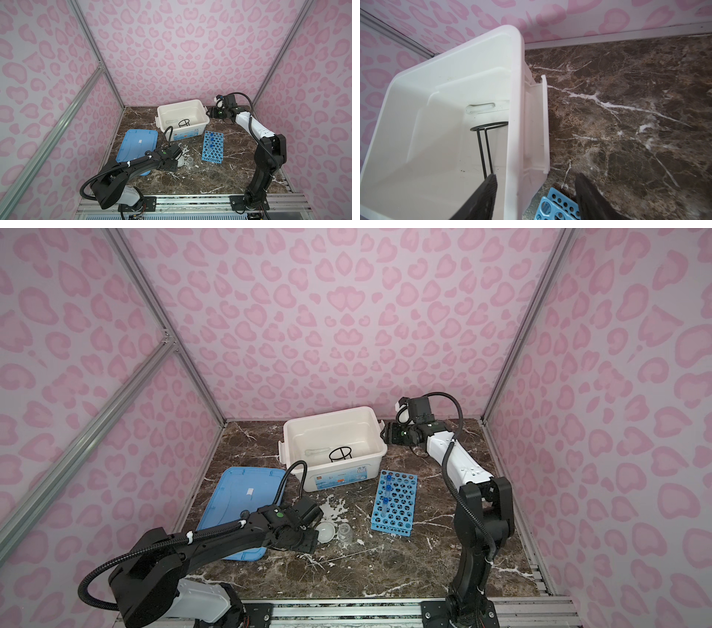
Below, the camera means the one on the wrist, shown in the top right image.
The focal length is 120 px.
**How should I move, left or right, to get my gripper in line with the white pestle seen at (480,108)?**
left

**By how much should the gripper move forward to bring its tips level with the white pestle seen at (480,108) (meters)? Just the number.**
0.272

